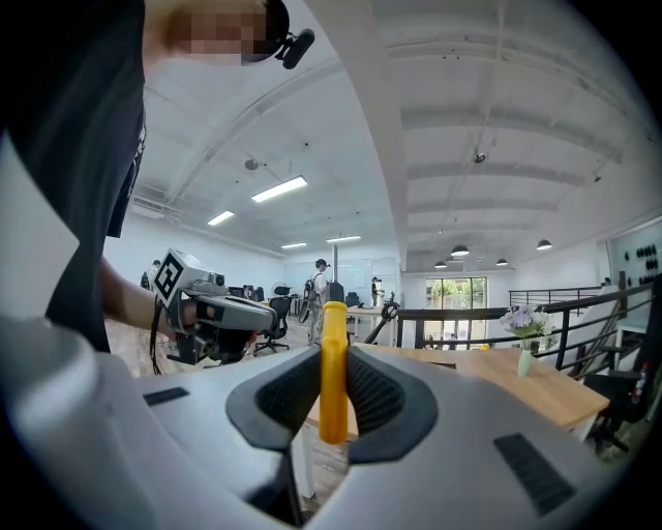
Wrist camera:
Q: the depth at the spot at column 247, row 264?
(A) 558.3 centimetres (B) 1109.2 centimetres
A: A
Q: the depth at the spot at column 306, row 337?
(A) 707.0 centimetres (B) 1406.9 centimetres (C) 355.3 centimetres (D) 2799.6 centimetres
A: C
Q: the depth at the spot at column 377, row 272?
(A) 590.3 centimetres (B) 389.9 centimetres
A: A
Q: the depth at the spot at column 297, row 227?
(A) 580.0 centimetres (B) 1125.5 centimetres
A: A
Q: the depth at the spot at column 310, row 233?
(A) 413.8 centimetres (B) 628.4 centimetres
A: B
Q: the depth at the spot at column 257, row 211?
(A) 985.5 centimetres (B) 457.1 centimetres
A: B
